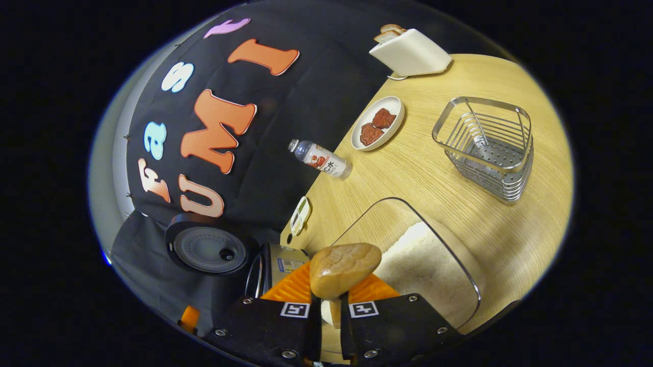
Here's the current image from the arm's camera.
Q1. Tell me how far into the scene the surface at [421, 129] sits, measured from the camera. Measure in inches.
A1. 10.8

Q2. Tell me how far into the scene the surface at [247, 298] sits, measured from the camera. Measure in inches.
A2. 2.4

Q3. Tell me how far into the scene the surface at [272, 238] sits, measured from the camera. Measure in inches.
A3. 33.8

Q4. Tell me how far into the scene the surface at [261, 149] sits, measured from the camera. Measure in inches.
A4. 24.2

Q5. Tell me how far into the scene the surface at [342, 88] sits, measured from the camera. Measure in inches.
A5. 20.7

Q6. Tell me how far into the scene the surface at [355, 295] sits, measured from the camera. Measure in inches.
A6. 3.1

